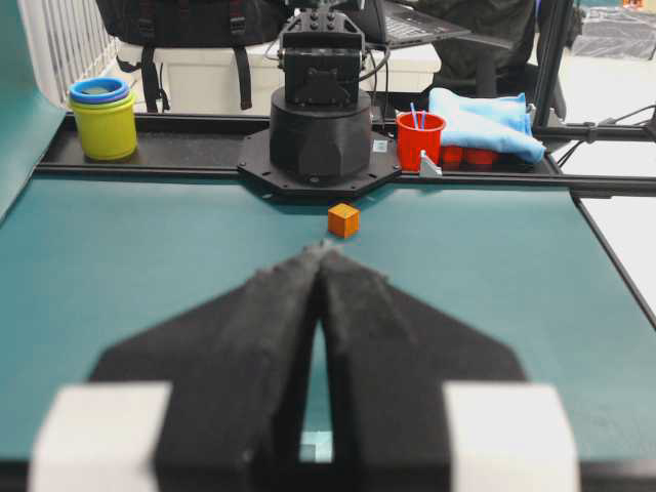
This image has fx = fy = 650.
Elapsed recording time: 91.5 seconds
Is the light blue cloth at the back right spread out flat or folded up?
Folded up
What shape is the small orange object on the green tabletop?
The small orange object is shaped like a cube.
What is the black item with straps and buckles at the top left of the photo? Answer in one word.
Backpack
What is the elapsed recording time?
The elapsed recording time is 91.5 seconds.
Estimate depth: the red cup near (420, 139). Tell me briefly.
Estimated at 0.797m.
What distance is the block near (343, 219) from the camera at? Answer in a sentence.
The camera is 0.685m from the block near (343, 219).
